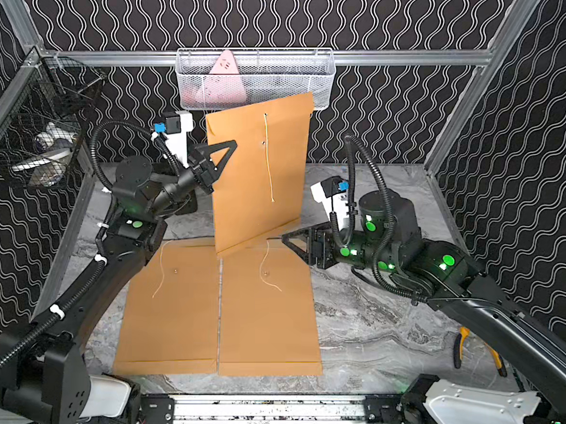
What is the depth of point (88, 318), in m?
0.539
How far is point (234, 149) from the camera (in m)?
0.665
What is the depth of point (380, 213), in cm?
47.7
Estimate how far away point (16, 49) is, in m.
0.881
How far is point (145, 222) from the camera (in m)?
0.595
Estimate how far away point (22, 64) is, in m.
0.902
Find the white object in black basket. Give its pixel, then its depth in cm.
(54, 145), 87.1 cm
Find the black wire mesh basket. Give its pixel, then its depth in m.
(36, 140), 0.850 m
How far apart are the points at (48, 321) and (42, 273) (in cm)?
63.9
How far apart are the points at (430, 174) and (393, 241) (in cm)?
90.5
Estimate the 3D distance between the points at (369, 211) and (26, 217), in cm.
83.8
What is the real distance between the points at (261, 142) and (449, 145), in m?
0.783
